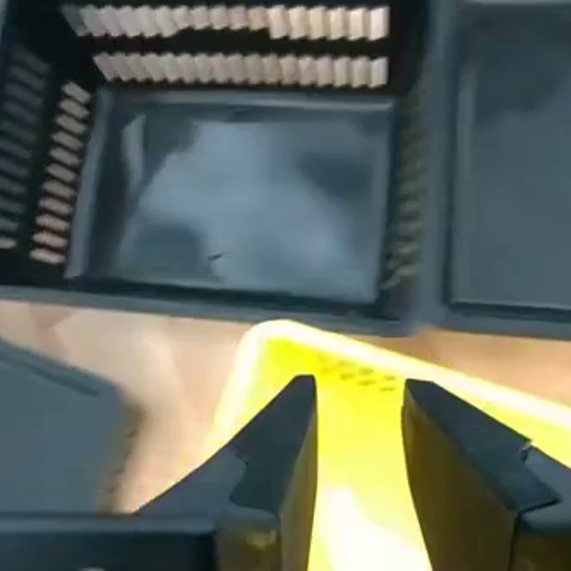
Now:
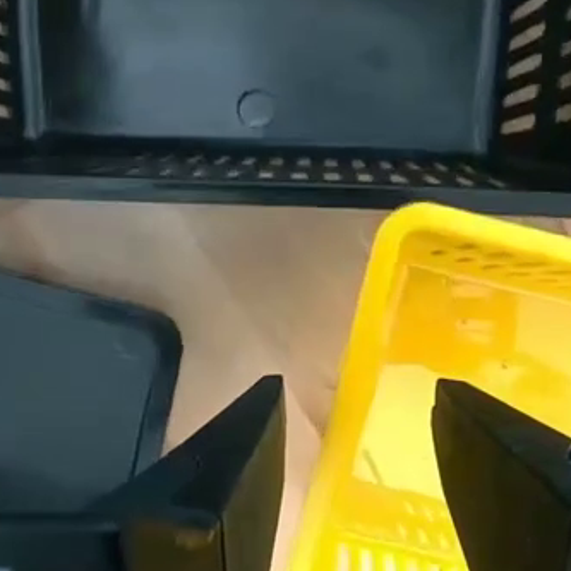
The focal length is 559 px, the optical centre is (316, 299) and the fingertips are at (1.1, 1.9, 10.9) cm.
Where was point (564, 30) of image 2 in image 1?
[401, 219]
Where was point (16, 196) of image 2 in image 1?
[57, 303]
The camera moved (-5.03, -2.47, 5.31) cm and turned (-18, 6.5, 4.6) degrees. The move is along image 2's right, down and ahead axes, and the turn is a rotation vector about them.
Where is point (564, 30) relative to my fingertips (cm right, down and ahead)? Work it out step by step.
Same point in image 1: (401, 219)
Lens distortion: small
With the camera's turn undone = (401, 219) rotated by (18, -6.5, -4.6) degrees = (327, 22)
Parallax in x = 327 − 564 = -237 px
Pixels from centre = 327 − 316 = 11 px
Depth = (focal length × move right − pixels from centre × move ahead) ÷ parallax = (559 × (-5.03) − 11 × 5.31) ÷ (-237) = (-2811.77 − 58.41) ÷ (-237) = -2870.18 ÷ (-237) = 12.1 cm
Right of the camera = (x − centre x) × depth ÷ focal length = (564 − 316) × 12.1 ÷ 559 = 5.4 cm
Down from the camera = (y − centre y) × depth ÷ focal length = (30 − 299) × 12.1 ÷ 559 = -5.8 cm
Offset = (right, down, depth) − fingertips = (5.4, -5.8, 12.1) − (1.1, 1.9, 10.9) = (4.3, -7.7, 1.2) cm
Between the fingers? no
